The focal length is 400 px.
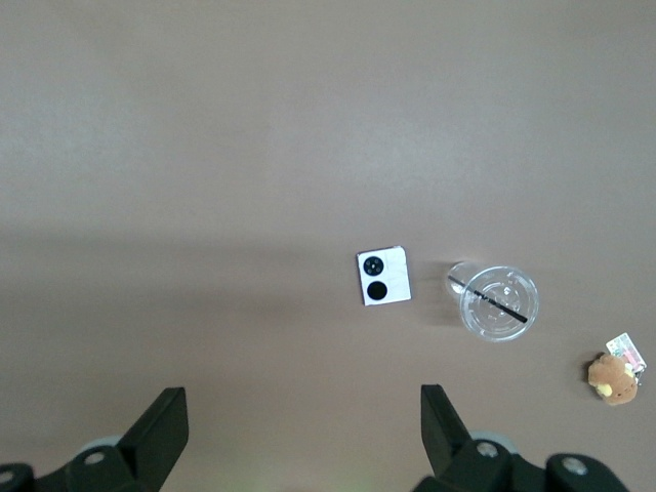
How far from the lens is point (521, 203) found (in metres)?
0.620

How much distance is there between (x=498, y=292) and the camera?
0.566 meters

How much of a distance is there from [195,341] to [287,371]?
0.163 m

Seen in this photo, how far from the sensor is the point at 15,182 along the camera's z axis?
0.636 metres

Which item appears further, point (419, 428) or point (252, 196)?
point (419, 428)

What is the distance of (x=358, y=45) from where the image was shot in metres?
0.594

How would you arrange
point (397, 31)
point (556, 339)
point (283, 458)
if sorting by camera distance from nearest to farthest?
1. point (397, 31)
2. point (556, 339)
3. point (283, 458)

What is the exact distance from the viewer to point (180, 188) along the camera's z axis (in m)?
0.630

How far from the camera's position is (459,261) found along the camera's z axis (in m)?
0.636

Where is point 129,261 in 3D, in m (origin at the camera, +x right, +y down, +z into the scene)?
(-0.330, 0.024, 0.649)

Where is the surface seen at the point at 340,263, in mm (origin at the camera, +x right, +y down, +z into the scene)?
(17, 26, 641)

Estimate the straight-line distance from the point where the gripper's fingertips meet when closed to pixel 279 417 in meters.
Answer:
0.572

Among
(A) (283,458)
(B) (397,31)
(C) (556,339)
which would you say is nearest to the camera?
(B) (397,31)

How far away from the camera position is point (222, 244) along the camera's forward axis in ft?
2.105

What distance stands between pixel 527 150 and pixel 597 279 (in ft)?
0.783

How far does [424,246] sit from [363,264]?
103 mm

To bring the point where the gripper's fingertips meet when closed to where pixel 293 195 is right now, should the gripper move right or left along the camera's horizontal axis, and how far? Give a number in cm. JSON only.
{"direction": "left", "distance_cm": 4.7}

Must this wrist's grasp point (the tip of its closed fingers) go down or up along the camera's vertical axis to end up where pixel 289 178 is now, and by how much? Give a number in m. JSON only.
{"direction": "up", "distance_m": 0.168}

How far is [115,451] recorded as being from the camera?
4.12 inches

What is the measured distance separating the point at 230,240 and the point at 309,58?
306 mm

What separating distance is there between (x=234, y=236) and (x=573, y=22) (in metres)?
0.606

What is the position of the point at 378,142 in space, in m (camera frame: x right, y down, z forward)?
(0.075, -0.162, 0.614)

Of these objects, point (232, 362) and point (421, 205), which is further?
point (232, 362)

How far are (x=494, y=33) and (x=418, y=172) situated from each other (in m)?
0.232

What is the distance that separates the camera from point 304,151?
2.028ft

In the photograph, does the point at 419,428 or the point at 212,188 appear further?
the point at 419,428

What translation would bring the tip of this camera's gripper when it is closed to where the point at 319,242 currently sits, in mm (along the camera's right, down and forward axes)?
(-7, -68, 474)
